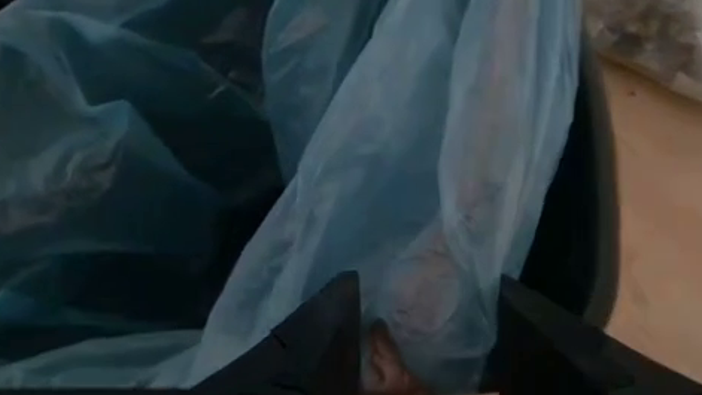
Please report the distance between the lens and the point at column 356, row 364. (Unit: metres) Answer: about 0.092 metres
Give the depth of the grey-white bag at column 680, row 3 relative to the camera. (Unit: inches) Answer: about 14.9 inches
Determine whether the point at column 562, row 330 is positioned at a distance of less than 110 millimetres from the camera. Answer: yep
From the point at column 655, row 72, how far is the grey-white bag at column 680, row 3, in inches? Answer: about 2.3 inches
